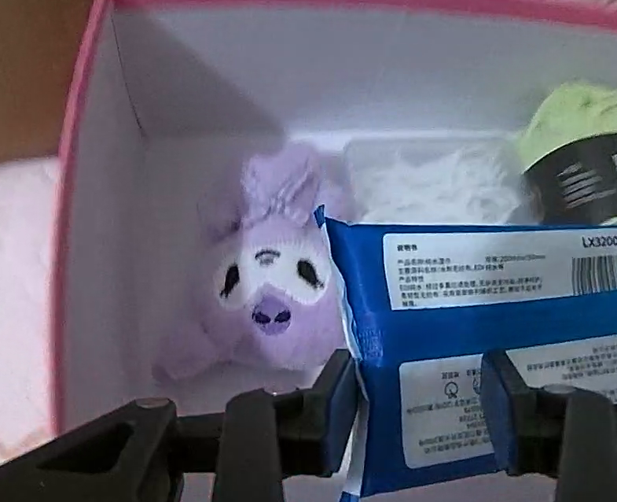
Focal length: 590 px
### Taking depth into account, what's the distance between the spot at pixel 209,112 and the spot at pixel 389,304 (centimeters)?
~16.3 centimeters

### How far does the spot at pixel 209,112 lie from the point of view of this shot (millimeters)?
~274 millimeters

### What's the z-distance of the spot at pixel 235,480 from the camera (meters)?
~0.075 meters

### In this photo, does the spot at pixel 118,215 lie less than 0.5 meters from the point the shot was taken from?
yes

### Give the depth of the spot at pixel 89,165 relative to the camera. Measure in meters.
~0.189 meters

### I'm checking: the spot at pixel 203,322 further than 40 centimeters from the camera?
no

